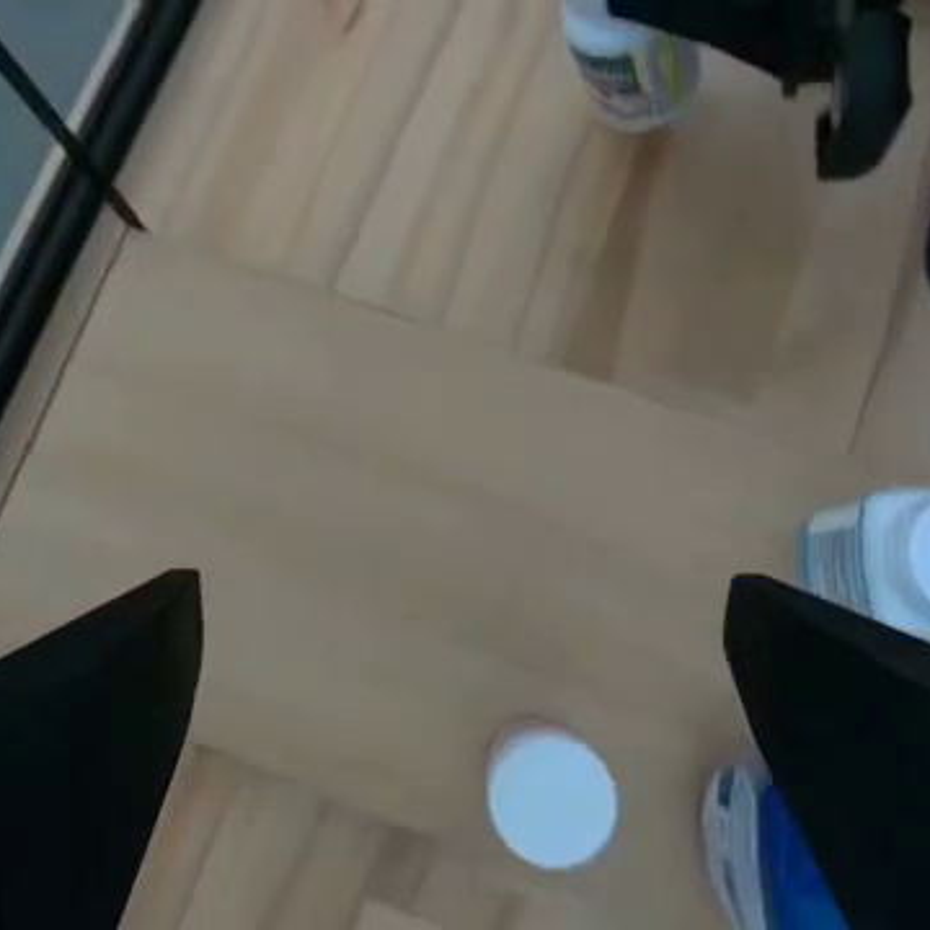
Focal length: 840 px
Query: Which direction, up or down in its own view, must the hand go to point right at the white cap near (551, 796)?
Result: down
Query: Operator question: is the white cap near (551, 796) on the right of the gripper?
Result: yes
Query: How far is the white bottle near (920, 556) from my fingertips?
Result: 20.1 cm
Query: What is the forward (approach-axis) distance from the jaw tips to the white cap near (551, 796)?
Result: 10.4 cm
